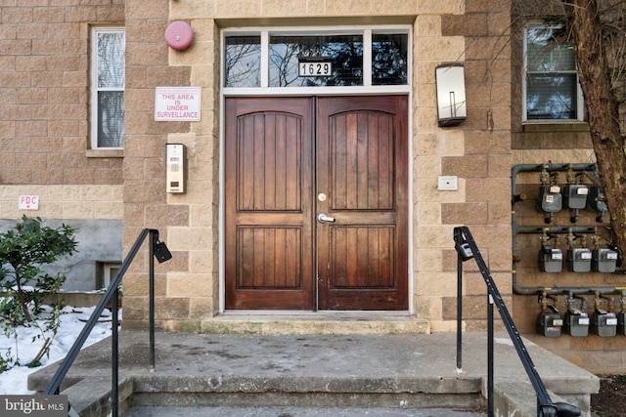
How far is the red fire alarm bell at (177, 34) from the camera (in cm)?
444.1
